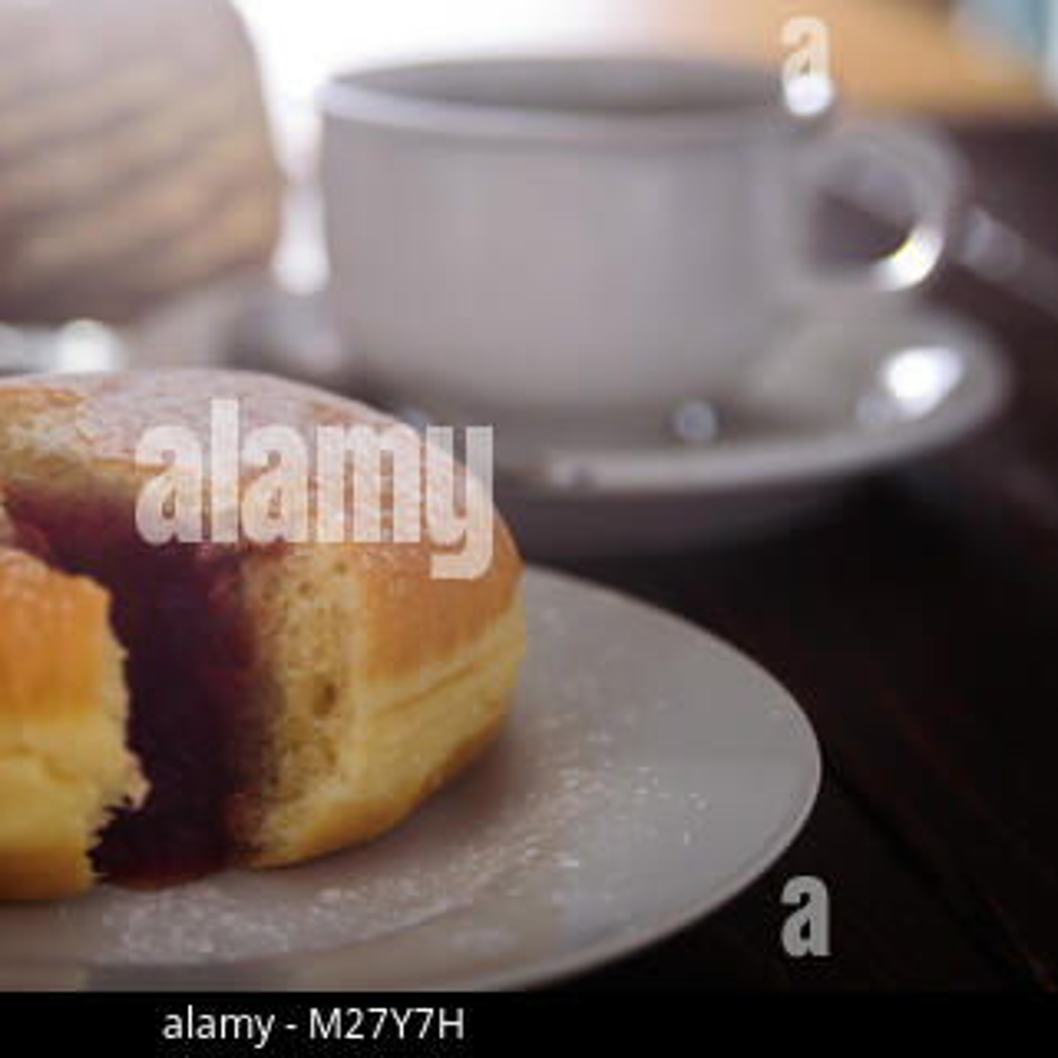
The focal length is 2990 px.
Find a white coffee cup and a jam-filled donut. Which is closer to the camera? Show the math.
White coffee cup: at (593, 223), depth ≈ 47.4 cm
Jam-filled donut: at (44, 649), depth ≈ 32.3 cm
Depths: 32.3 < 47.4
Answer: jam-filled donut
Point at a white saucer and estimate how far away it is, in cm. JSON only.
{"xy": [662, 477], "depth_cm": 43.9}
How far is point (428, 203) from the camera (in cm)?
48.1
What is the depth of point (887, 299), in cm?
50.9
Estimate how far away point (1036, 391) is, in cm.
54.5
